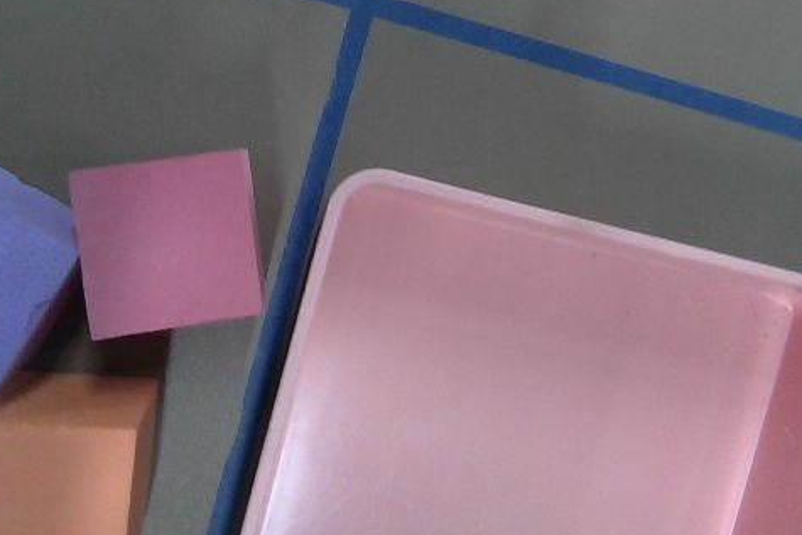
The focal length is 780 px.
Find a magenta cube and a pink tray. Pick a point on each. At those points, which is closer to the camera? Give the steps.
Magenta cube: at (162, 226), depth ≈ 26.1 cm
Pink tray: at (534, 404), depth ≈ 34.5 cm
Compare the depths: 26.1 < 34.5
Closer to the camera: magenta cube
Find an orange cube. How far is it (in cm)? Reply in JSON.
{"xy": [58, 448], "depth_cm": 26.6}
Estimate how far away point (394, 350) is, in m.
0.336
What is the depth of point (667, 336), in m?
0.350
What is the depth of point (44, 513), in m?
0.266
